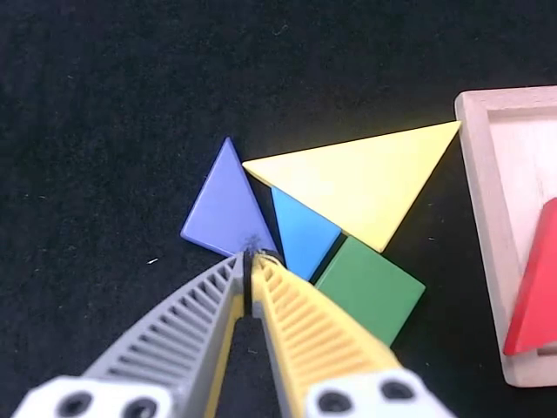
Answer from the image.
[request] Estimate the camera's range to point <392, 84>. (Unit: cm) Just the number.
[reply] 18.8
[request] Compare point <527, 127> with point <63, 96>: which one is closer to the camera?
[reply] point <527, 127>
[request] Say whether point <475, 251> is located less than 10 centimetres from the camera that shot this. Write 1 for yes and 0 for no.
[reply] 0
